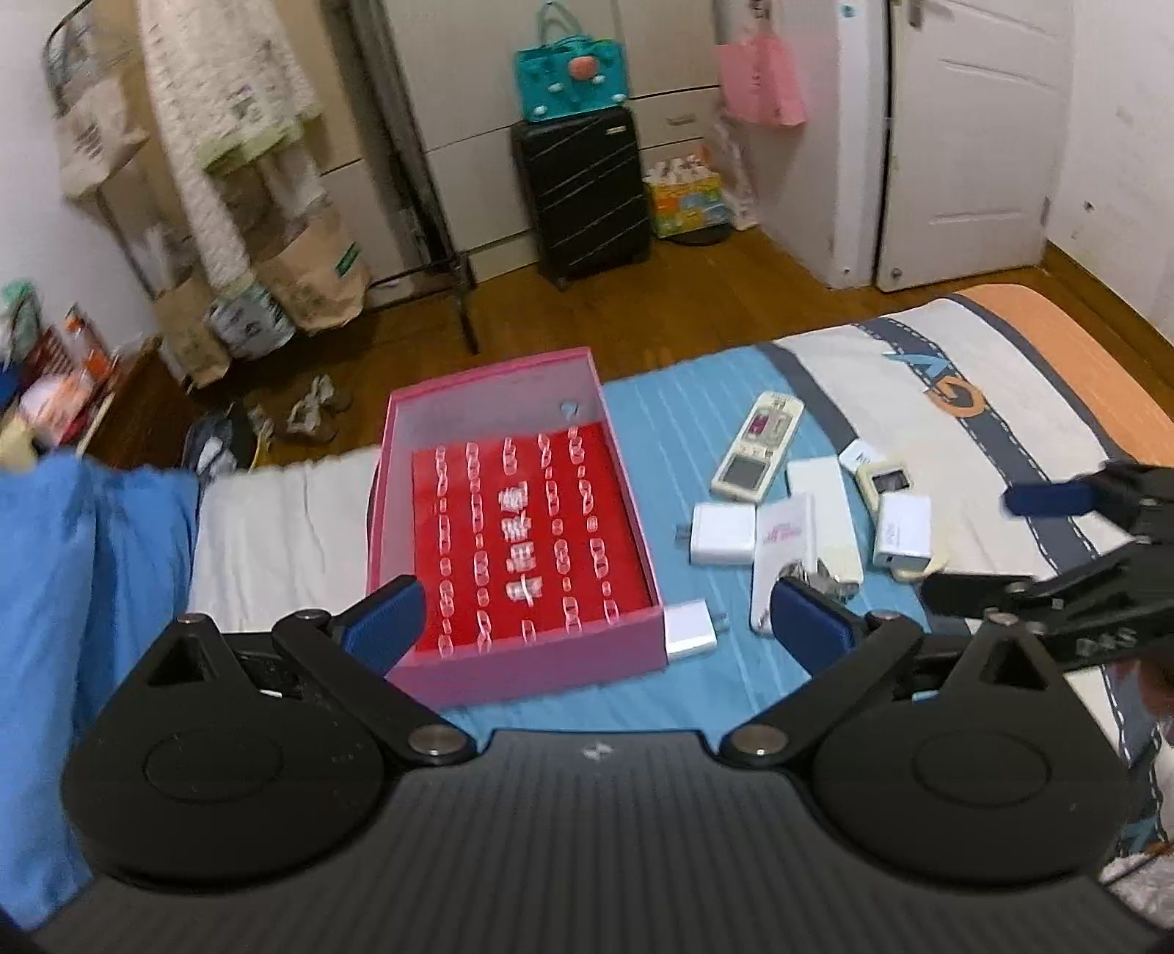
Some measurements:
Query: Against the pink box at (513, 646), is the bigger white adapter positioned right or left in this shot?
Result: Right
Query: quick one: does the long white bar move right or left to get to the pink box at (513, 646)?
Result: Left
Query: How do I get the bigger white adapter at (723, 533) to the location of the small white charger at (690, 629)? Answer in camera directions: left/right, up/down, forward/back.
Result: 3.6 cm left / 7.0 cm down / 4.7 cm back
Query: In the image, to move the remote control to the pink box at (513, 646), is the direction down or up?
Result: Down
